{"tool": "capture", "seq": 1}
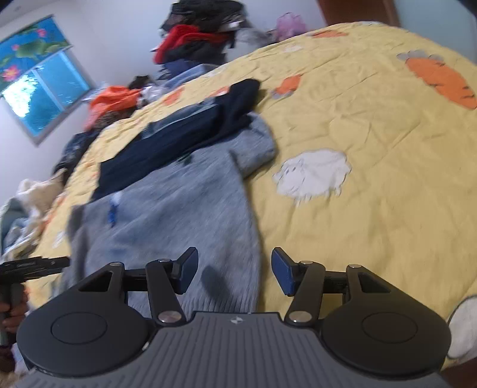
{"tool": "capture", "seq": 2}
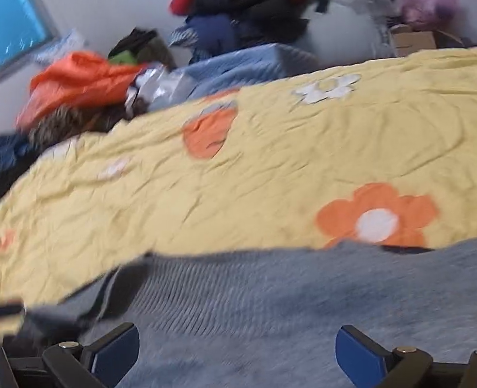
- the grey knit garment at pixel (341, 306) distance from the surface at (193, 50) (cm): 164.6
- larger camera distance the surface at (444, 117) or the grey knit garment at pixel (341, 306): surface at (444, 117)
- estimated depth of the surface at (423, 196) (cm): 26.0
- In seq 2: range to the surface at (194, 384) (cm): 17.5
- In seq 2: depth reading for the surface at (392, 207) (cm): 26.4
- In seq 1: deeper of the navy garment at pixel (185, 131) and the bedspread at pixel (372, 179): navy garment
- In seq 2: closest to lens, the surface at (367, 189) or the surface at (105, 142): surface at (367, 189)
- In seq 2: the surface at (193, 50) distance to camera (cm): 163.1
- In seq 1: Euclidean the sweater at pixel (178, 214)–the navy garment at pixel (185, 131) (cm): 16.9
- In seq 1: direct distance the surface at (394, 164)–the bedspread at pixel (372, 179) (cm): 2.7
